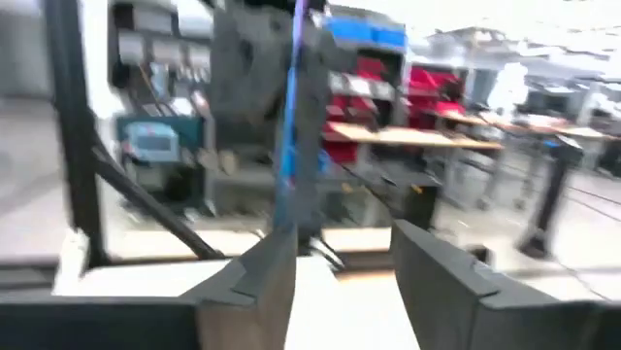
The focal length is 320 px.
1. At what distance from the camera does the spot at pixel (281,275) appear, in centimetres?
Maybe 7.6 cm.
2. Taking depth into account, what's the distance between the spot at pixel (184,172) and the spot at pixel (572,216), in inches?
Somewhere around 164.1 in.
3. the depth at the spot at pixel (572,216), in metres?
3.528 m, roughly.
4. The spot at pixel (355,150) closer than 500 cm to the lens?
Yes
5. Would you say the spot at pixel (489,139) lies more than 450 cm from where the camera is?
No
